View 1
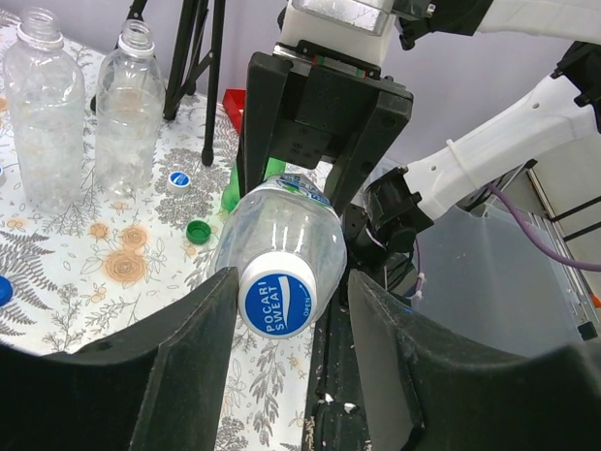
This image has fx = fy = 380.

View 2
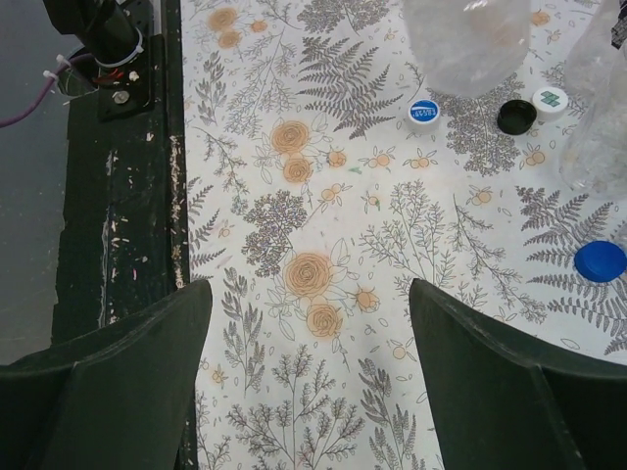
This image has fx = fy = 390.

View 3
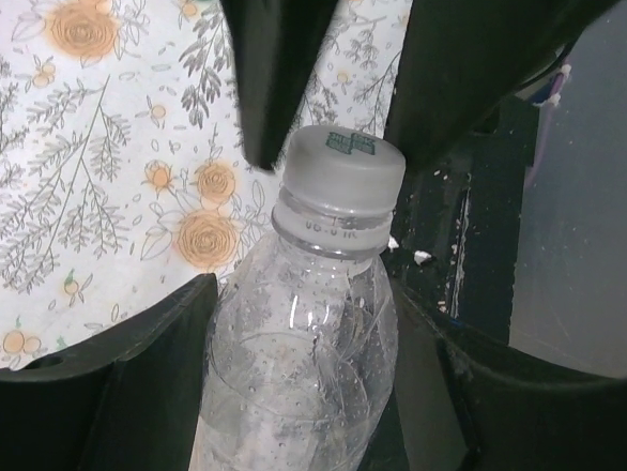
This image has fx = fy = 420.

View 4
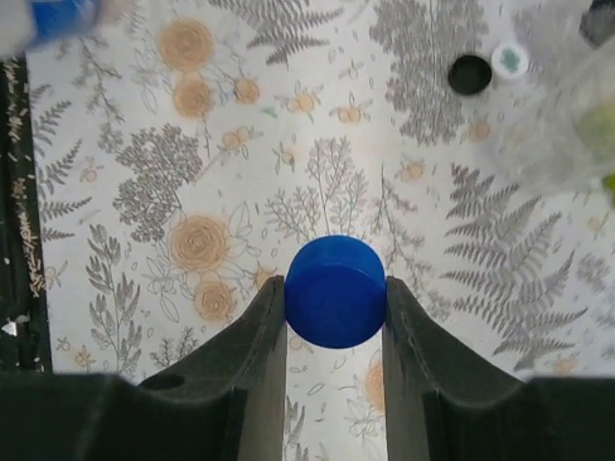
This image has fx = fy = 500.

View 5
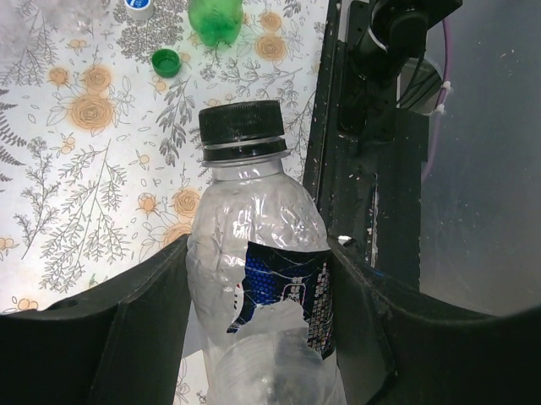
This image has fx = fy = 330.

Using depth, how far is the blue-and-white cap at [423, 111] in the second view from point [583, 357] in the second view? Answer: 31.1cm
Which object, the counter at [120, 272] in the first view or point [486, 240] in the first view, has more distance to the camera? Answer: point [486, 240] in the first view
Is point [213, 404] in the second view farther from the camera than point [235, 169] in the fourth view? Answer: no
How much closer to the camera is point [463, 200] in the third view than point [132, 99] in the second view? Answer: 9.4cm
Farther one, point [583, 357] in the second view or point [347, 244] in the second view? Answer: point [347, 244] in the second view
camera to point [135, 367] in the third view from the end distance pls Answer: 7.9cm
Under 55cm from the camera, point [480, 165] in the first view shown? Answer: yes
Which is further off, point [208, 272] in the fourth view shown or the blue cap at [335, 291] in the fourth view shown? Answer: point [208, 272] in the fourth view shown
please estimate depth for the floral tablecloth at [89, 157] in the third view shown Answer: 27.4cm
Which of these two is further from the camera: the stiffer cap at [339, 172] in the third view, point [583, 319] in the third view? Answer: point [583, 319] in the third view
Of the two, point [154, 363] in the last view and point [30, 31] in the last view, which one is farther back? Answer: point [30, 31] in the last view
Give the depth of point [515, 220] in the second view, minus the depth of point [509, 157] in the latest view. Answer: -10.8cm
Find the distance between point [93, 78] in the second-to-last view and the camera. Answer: 36.7cm
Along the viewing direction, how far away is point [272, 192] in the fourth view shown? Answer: 35.8cm
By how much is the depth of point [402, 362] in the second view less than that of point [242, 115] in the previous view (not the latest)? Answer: 7.3cm
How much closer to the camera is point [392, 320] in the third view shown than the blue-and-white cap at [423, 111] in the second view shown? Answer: 22.9cm
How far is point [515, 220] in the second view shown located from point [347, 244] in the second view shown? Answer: 13.8cm
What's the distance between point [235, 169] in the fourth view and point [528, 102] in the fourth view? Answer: 22.4cm
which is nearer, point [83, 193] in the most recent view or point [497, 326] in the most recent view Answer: point [497, 326] in the most recent view
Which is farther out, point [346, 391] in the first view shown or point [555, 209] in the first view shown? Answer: point [555, 209] in the first view shown
